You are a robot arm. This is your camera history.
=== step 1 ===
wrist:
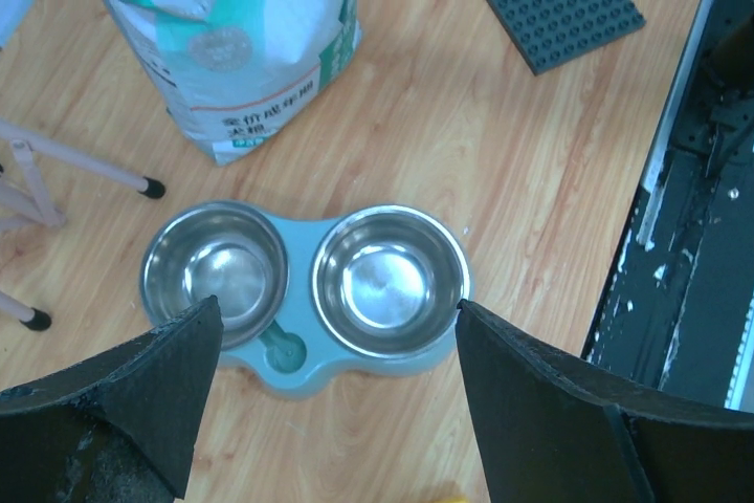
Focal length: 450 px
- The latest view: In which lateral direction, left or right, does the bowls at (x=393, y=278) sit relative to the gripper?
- right
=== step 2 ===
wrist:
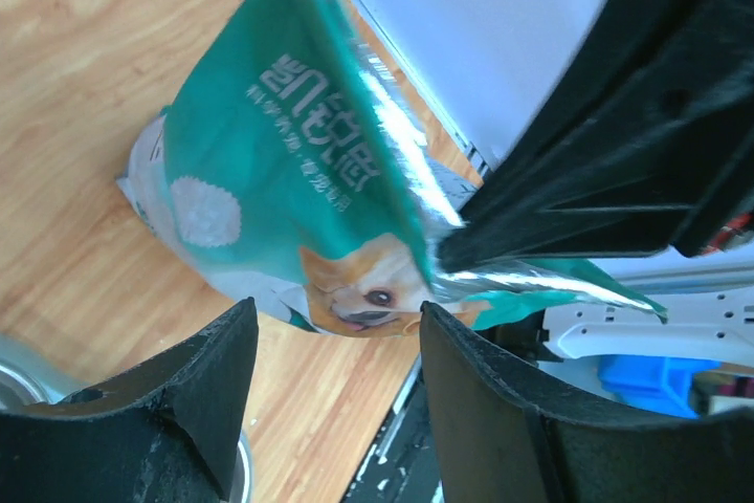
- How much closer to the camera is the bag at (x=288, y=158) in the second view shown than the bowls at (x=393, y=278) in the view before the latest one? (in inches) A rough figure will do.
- 10 in
